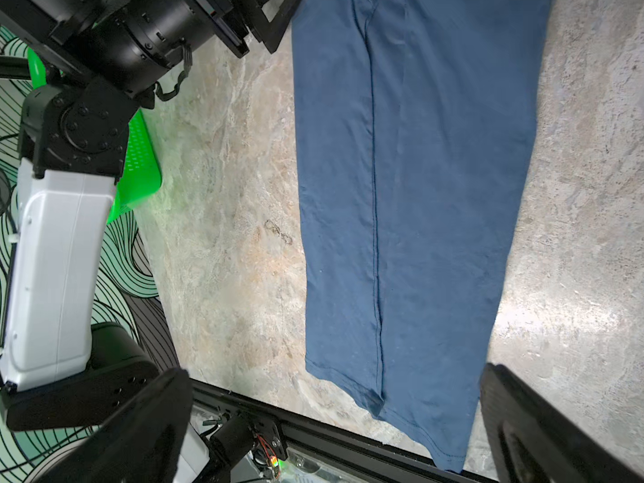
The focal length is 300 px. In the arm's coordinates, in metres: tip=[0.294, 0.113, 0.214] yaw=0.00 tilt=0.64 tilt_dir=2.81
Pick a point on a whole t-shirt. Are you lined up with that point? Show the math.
Whole t-shirt: at (413, 177)
Spot straight below the gripper: (471, 219)
Gap right in the image ≈ -0.053 m
Gap up in the image ≈ 0.028 m
Image right, in the arm's axes = (cos(yaw), sin(yaw)) = (cos(0.00), sin(0.00)) = (1.000, 0.000)
Image up, in the arm's axes = (-sin(yaw), cos(yaw)) = (0.000, 1.000)
Move = gap right × image right + gap up × image up = -0.053 × (1.000, 0.000) + 0.028 × (0.000, 1.000) = (-0.053, 0.028) m
Goal = tip + move = (0.294, 0.113) + (-0.053, 0.028) = (0.241, 0.141) m
Distance to move = √((-0.053)² + 0.028²) = 0.060 m
Lined up (within 0.02 m)? 0.060 ≥ 0.02, so no
